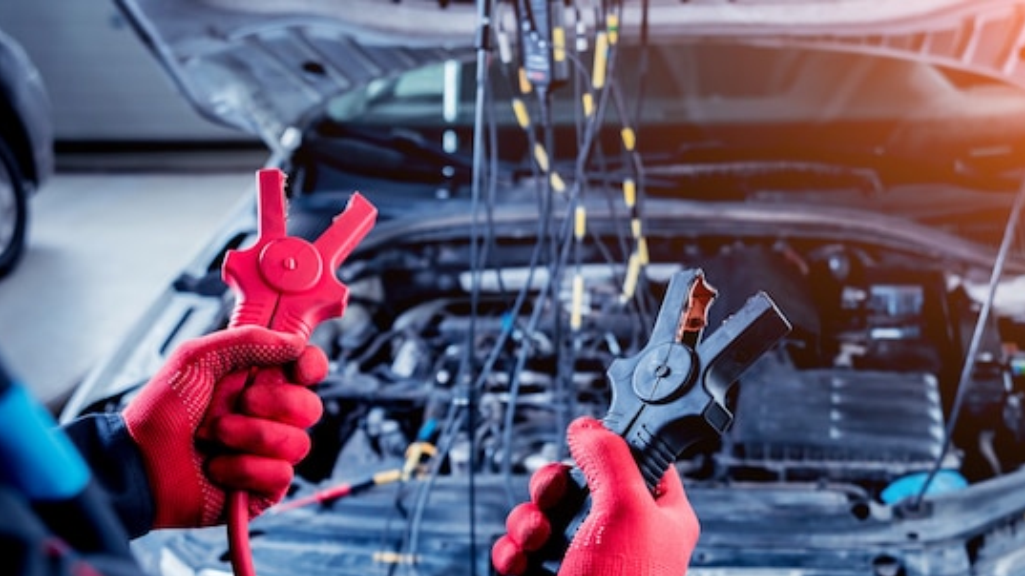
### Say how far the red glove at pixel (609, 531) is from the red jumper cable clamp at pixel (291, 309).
about 290 mm

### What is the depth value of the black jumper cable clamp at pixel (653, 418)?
about 854 mm

